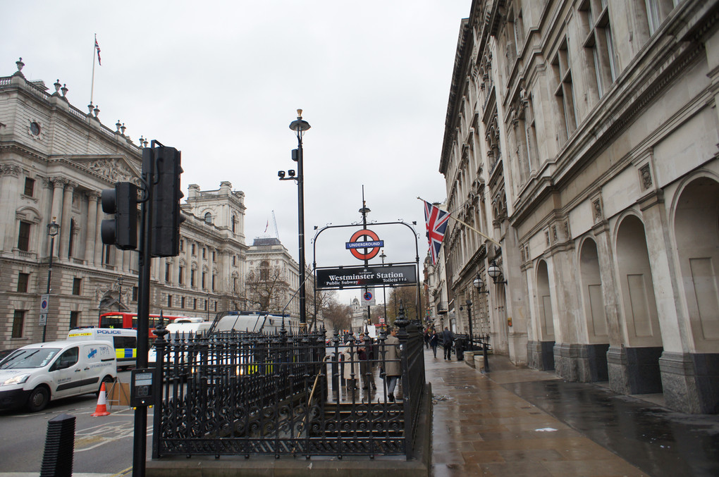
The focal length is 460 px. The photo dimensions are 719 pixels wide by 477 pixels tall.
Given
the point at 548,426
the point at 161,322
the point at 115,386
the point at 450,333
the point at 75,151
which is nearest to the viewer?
the point at 161,322

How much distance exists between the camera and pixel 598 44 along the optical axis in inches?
445

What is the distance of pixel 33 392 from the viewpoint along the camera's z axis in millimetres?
13297

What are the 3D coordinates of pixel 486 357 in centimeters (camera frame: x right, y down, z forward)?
(496, 464, 1784)

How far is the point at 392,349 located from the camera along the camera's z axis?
1196 centimetres

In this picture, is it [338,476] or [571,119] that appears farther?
[571,119]

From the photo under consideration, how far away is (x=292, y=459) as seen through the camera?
17.4 ft

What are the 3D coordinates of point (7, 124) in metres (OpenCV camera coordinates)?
(-33.21, -10.77, 43.19)

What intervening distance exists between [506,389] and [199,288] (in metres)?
73.5

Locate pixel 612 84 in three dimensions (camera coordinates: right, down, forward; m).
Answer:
(5.55, -3.38, 10.02)

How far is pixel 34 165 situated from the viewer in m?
45.5

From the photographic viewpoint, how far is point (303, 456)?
5355 millimetres

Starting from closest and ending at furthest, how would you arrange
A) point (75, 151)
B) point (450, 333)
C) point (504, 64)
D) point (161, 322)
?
point (161, 322) < point (504, 64) < point (450, 333) < point (75, 151)

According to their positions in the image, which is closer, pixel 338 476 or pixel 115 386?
pixel 338 476

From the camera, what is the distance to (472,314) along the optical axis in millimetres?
37344

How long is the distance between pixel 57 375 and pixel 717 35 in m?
18.1

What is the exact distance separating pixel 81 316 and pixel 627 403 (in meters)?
53.1

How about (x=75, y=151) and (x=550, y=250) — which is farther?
(x=75, y=151)

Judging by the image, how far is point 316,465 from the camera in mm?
5043

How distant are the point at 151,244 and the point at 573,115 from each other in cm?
1307

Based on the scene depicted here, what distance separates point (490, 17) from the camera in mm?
21188

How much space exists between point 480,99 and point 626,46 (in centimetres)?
1735

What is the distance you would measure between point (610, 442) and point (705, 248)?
409cm
